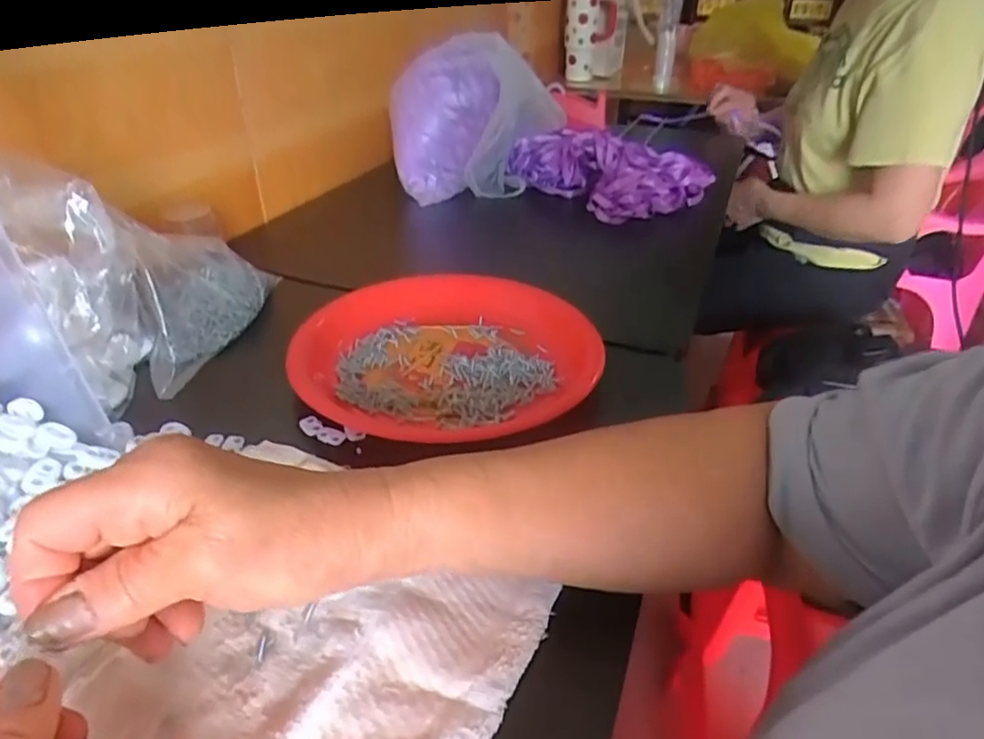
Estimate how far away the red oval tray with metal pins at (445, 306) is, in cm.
49.2
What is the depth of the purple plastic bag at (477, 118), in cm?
81.2
